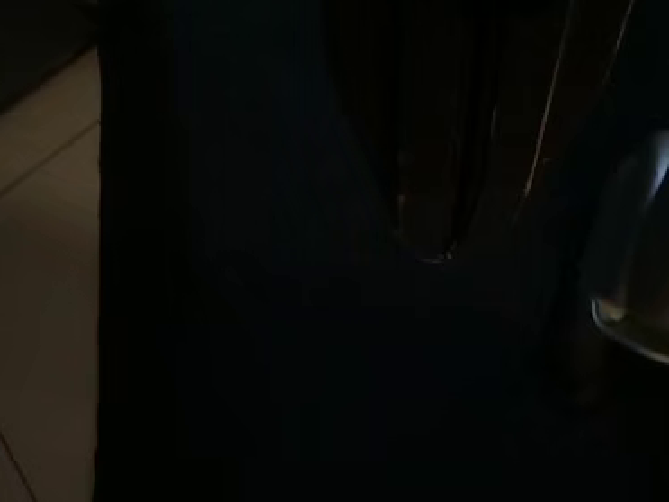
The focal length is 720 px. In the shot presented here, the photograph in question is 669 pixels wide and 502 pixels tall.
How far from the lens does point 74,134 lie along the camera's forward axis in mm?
861

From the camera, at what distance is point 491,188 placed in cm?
8.2

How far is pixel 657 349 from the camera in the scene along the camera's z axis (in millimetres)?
317

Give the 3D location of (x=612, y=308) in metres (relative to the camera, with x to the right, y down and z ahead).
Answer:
(0.137, 0.028, 0.338)

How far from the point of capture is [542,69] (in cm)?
6.9

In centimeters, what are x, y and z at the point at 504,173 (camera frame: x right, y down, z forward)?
(1.9, -0.9, 8.0)

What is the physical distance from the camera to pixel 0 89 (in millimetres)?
867

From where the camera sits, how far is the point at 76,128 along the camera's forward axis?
863 mm

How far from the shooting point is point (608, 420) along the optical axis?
0.593 m

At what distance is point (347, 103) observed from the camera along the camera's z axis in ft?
0.257

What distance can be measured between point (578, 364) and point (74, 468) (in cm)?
50.7

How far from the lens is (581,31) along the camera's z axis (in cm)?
6.7

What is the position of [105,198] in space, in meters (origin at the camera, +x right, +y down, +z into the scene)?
(-0.254, -0.056, 0.823)
